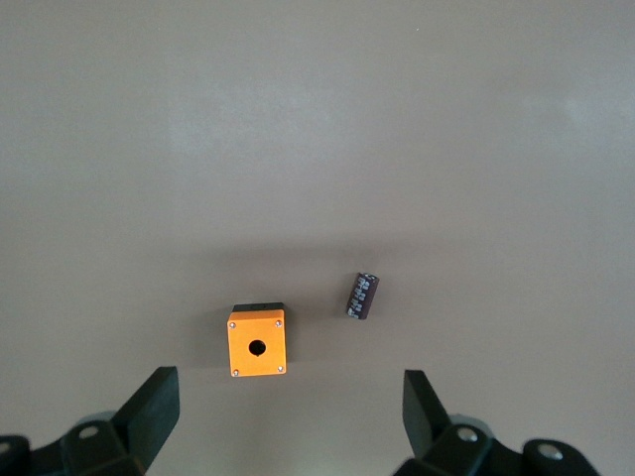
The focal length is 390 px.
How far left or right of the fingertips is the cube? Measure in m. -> Left by 0.069m.
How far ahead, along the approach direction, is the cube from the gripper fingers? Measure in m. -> 0.336m.
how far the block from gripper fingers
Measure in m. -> 0.379m.
